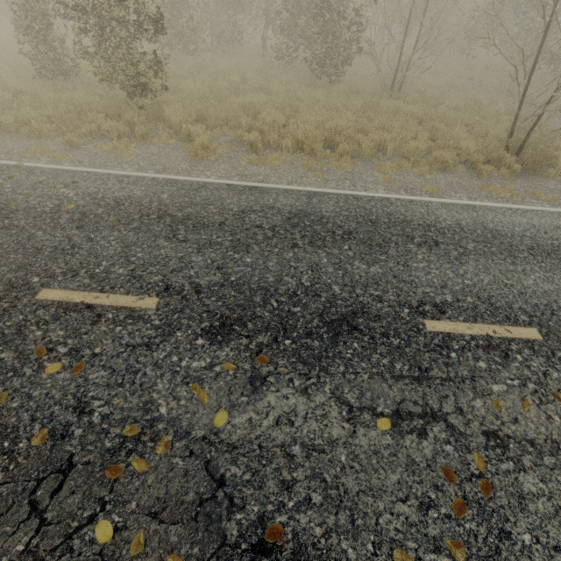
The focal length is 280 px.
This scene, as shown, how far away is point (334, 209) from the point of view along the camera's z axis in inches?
220

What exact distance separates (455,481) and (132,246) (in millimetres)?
4842

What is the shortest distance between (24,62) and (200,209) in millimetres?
13467

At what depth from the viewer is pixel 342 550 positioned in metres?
2.15

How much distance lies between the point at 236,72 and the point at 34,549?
1733cm

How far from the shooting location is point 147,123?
891 centimetres

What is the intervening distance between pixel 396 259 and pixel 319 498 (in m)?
3.47

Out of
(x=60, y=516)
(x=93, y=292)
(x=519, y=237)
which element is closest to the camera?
(x=60, y=516)

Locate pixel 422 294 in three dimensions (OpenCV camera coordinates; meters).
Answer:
(2.03, 0.21, 4.02)

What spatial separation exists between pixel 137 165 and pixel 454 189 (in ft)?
25.8

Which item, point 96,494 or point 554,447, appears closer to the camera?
point 96,494

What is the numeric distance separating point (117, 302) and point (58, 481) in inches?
73.9

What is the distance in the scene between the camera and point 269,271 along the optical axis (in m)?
4.16

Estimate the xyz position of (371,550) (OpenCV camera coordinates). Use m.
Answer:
(0.70, 2.08, 2.16)

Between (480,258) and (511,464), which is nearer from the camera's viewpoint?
(511,464)

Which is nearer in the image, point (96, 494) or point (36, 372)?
point (96, 494)

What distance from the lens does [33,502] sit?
222 cm

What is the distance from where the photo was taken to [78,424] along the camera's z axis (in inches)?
102

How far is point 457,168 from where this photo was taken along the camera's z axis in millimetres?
7902

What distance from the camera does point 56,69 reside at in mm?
9875

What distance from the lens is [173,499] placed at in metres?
2.29

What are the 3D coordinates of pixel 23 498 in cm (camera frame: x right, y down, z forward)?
(-205, 173, 223)

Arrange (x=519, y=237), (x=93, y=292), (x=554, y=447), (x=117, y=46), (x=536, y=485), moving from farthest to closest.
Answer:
(x=117, y=46) → (x=519, y=237) → (x=93, y=292) → (x=554, y=447) → (x=536, y=485)
